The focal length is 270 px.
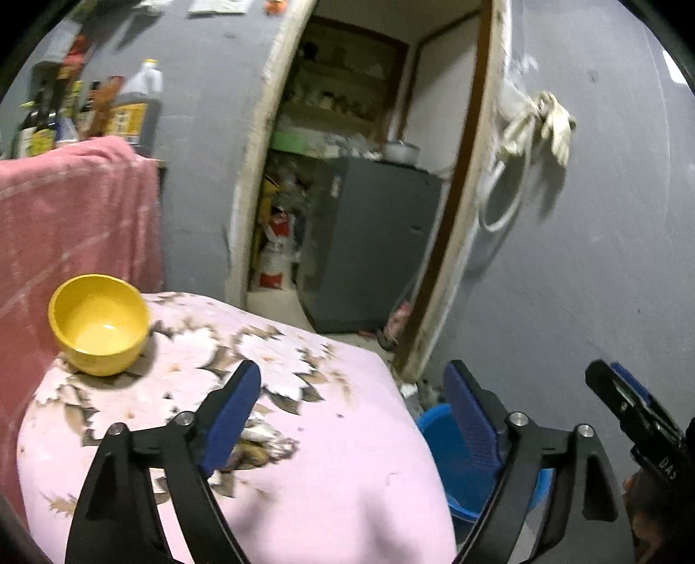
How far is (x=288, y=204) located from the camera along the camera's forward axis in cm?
158.1

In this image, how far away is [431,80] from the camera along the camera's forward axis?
126.2 centimetres

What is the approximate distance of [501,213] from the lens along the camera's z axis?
0.803m

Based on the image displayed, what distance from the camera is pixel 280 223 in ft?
5.074

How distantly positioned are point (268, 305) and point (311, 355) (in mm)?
1198

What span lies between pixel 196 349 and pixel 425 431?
39.0 cm

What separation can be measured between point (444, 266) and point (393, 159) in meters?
0.635

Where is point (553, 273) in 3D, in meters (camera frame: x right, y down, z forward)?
(0.610, -0.058, 0.625)

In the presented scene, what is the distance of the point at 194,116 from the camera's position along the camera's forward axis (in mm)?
479

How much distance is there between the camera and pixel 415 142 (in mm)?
1475

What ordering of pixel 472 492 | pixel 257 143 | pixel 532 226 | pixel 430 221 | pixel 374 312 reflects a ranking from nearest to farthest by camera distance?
pixel 472 492
pixel 257 143
pixel 532 226
pixel 430 221
pixel 374 312

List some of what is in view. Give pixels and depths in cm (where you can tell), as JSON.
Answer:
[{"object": "pink cloth", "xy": [73, 216]}, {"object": "pink flowered tablecloth", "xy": [304, 468], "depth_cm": 21.7}, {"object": "yellow bowl", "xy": [100, 323]}, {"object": "bucket", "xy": [438, 430], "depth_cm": 45.3}]

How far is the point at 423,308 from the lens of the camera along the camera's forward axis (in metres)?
1.031

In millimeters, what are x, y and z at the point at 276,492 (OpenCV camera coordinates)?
(-65, 180, 184)

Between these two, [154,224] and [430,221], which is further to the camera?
[430,221]

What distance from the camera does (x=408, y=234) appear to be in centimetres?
122.3

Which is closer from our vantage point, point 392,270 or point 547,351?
point 547,351

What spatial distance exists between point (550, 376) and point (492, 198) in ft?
2.035
